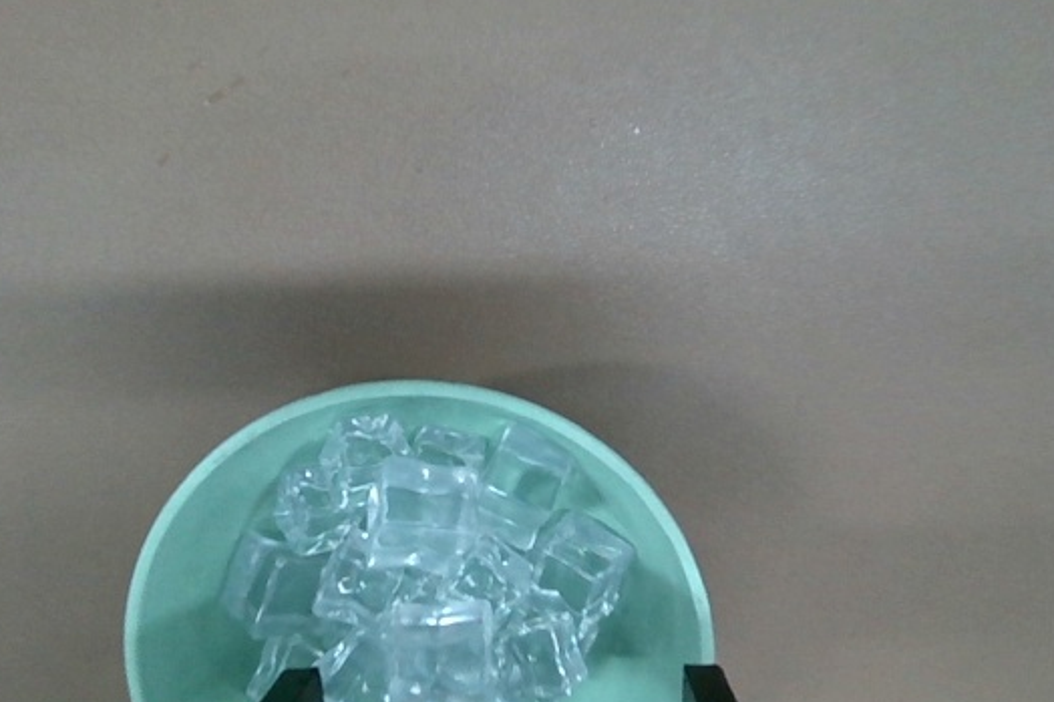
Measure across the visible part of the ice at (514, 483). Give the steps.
Physical span ~ 2.0 cm
Opposite edges: (486, 468), (554, 504)
Apparent span = sqrt((554 - 486)**2 + (504 - 468)**2) = 77 px
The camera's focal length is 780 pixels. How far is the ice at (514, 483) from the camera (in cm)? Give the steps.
Depth = focal length * physical span / apparent span = 780 * 2.0 / 77 = 20.3 cm
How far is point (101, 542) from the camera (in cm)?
22.8
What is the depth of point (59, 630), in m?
0.233
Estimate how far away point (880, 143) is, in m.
0.207
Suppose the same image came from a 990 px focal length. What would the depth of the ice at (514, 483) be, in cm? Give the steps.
Depth = focal length * physical span / apparent span = 990 * 2.0 / 77 = 25.7 cm
